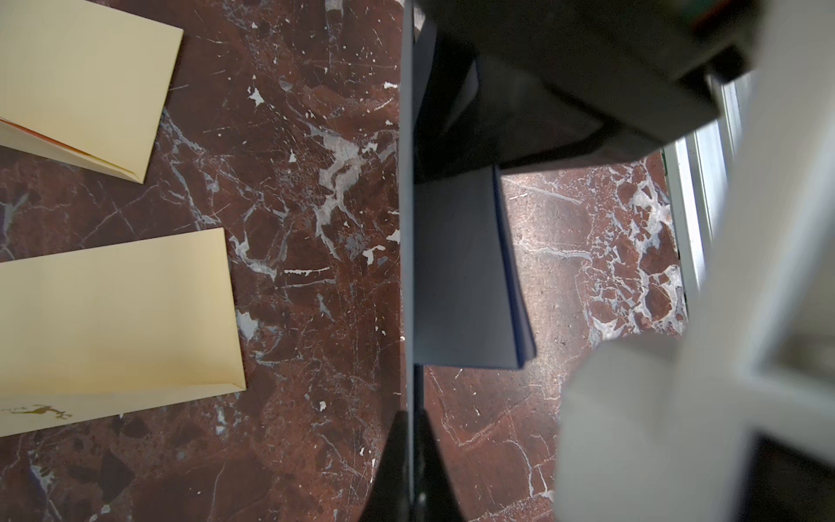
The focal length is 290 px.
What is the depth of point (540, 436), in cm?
22.0
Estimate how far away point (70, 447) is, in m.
0.201
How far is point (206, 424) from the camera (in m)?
0.207
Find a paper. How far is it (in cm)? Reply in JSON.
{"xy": [120, 327], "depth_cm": 20.5}
